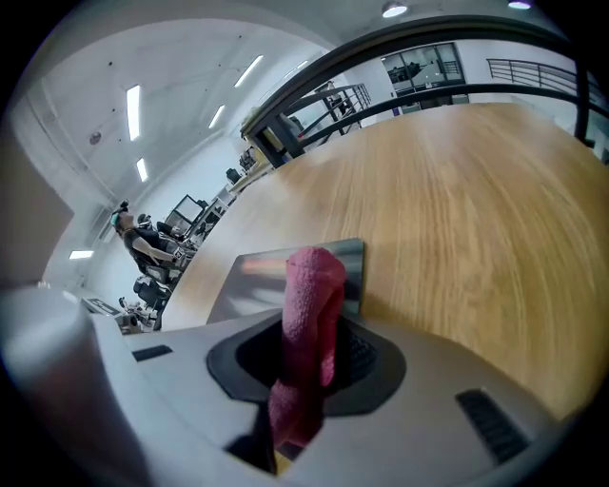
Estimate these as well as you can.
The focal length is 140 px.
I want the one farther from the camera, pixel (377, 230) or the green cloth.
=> I'd need a view that shows the green cloth, and this one doesn't.
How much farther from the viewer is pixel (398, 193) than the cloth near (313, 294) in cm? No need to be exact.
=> about 7 centimetres
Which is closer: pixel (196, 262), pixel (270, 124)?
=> pixel (196, 262)
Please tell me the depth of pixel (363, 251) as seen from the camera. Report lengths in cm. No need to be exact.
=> about 13 centimetres
